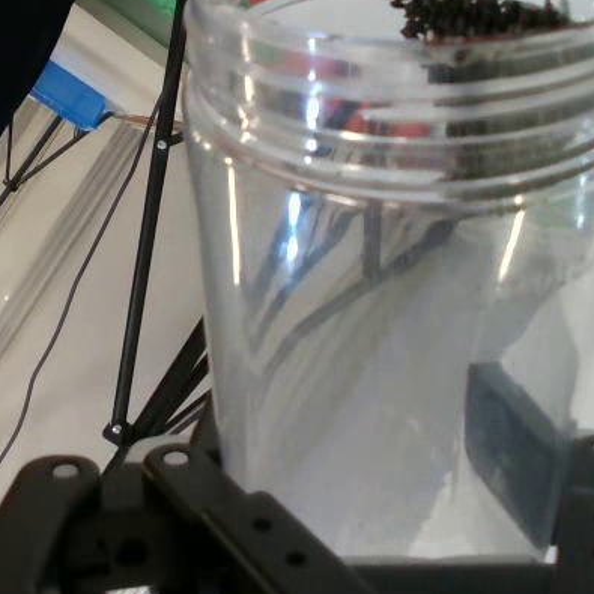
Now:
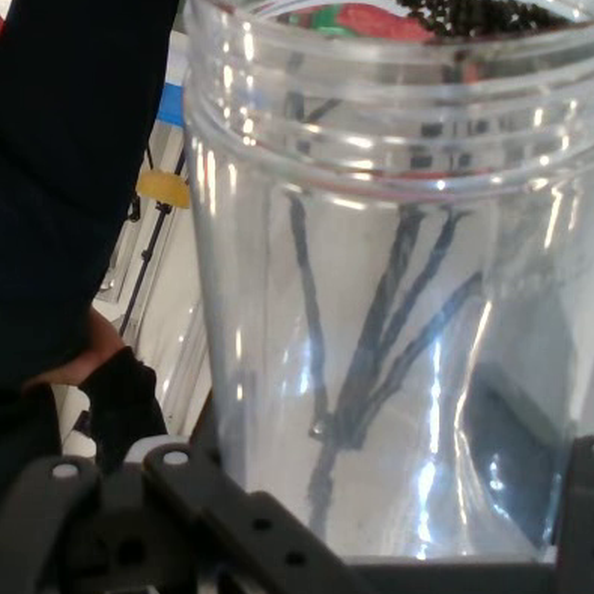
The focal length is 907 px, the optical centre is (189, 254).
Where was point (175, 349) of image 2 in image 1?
out of view
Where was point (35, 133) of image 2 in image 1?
out of view
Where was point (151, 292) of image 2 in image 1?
out of view
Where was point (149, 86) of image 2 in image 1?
[41, 46]
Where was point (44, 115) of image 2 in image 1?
out of view
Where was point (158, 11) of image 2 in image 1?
out of view
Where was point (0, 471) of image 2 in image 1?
out of view
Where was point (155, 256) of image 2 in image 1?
out of view
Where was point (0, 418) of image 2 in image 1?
out of view
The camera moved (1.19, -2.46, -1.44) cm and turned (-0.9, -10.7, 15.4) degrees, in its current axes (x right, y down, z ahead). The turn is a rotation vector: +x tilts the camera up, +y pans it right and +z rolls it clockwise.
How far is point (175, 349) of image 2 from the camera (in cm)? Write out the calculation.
In image 1: out of view, so can't triangulate
Estimated depth: about 310.0 cm
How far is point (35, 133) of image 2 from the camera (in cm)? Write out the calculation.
In image 1: out of view, so can't triangulate
Estimated depth: about 92.5 cm
